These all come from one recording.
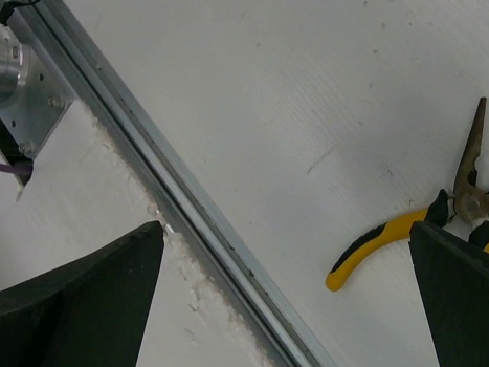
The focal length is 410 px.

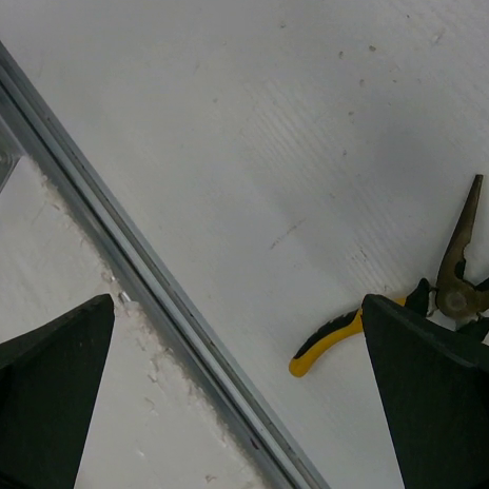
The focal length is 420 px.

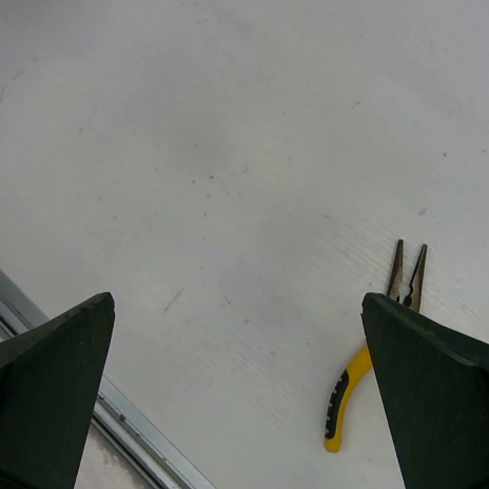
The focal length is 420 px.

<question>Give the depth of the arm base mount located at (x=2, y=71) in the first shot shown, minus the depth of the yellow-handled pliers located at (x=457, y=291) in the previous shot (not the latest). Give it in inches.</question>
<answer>6.5 inches</answer>
